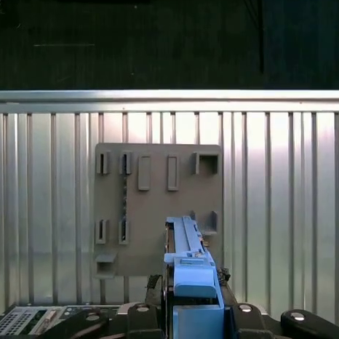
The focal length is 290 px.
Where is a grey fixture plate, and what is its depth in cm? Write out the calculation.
Pixel: (156, 201)
Opposite edges: (95, 209), (222, 209)
Size in pixels = 222 − 95 = 127 px
Physical size ≈ 20.9 cm
Distance = focal length × physical size ÷ size in pixels = 290 × 20.9 ÷ 127 = 47.7 cm
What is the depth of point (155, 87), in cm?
128.4
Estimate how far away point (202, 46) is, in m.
1.286
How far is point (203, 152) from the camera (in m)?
0.436
